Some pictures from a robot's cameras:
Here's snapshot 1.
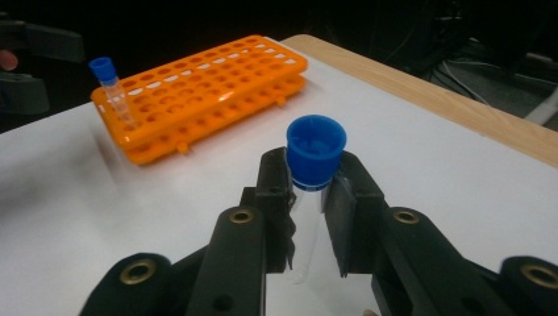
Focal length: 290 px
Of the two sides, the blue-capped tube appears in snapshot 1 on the left.
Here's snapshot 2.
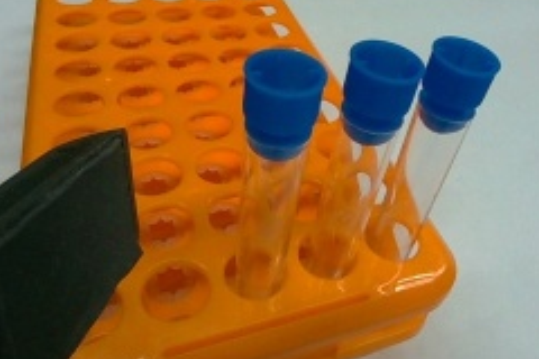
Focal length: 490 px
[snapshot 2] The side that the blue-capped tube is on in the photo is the right.
